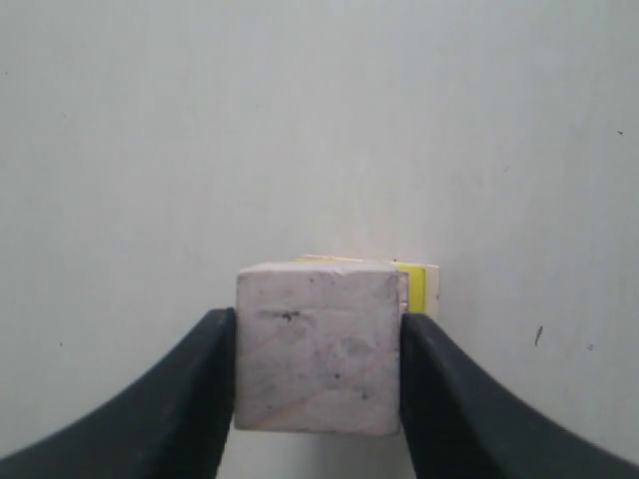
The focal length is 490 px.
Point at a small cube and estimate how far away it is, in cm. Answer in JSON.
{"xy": [318, 321], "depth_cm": 10.8}
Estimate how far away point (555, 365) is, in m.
0.327
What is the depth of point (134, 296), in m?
0.387
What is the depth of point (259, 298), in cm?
11.9
